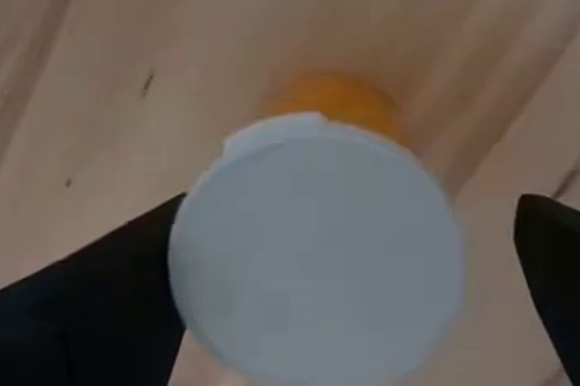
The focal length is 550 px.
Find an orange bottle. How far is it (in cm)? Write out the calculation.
Position in the image: (319, 248)
Edges: (223, 149), (425, 351)
Apparent size = sqrt((425 - 223)^2 + (351 - 149)^2) = 286 px
True size ≈ 4.3 cm
Distance from the camera = focal length * true size / apparent size = 550 * 4.3 / 286 = 8.3 cm
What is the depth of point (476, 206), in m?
0.147
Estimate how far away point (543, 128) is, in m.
0.140
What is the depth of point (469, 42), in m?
0.135
